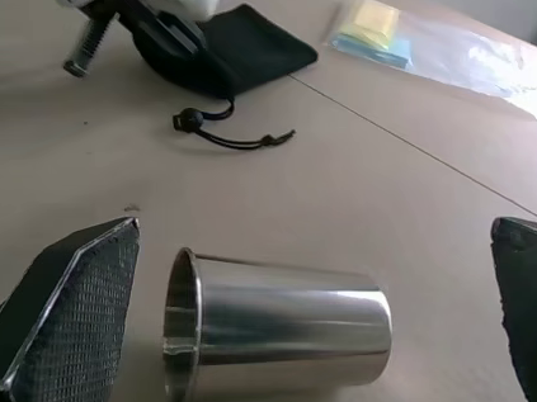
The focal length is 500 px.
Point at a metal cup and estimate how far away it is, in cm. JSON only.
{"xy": [250, 327], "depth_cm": 17.3}
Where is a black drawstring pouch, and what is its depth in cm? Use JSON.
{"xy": [222, 56], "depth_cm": 37.4}
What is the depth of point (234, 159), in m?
0.318
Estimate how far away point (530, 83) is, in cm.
51.9
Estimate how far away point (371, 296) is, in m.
0.202
